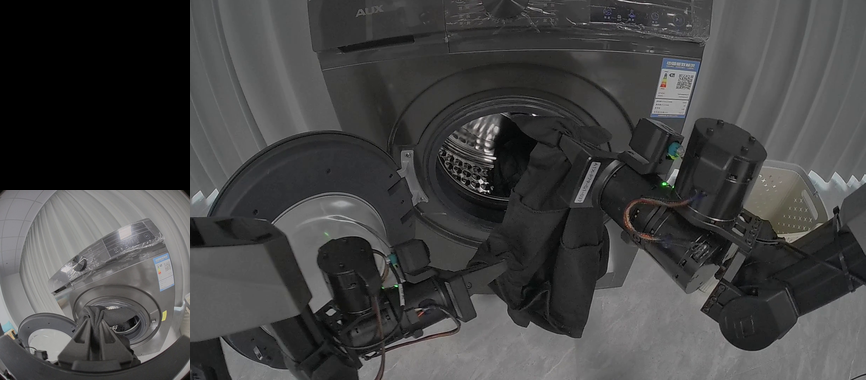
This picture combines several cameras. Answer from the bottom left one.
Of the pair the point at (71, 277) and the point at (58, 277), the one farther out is the point at (58, 277).
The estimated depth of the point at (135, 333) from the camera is 27.3 centimeters.
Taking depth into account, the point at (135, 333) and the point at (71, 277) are 44.9 centimeters apart.
